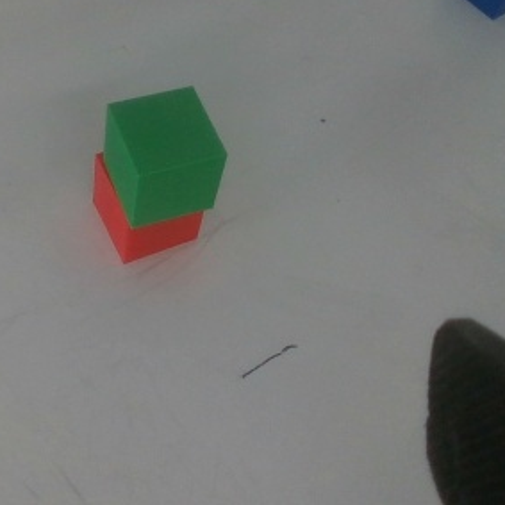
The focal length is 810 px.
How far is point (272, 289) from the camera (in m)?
0.50
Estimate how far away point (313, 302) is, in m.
0.49
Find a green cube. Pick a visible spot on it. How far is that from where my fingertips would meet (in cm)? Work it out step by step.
Where the fingertips would meet: pixel (192, 395), depth ≈ 11.9 cm
Green cube: pixel (163, 150), depth ≈ 42.1 cm
Ahead = object depth - fingertip depth = 42.1 - 11.9 = 30.2 cm
Right of the fingertips ≈ -0.5 cm
Down from the fingertips ≈ -4.9 cm
Total distance = √(ahead² + right² + down²) = √(30.2² + (-0.5)² + (-4.9)²) = 30.6 cm
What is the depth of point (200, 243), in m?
0.51
